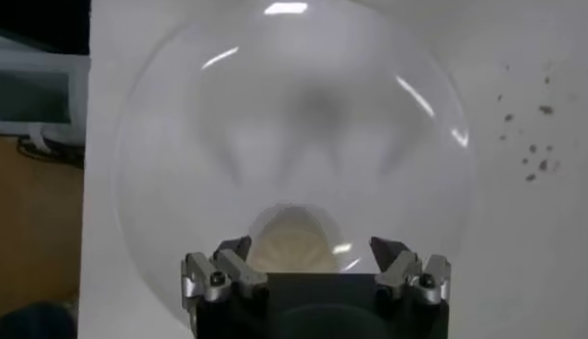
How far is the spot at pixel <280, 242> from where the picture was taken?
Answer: About 27.8 cm.
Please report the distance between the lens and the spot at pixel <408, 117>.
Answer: 30.0 cm from the camera.
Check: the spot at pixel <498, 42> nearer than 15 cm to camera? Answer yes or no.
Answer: No.
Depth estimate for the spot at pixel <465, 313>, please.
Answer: Roughly 31.3 cm.
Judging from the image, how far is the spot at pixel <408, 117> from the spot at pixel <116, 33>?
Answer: My estimate is 28.5 cm.
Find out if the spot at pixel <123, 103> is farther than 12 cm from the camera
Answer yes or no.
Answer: Yes.
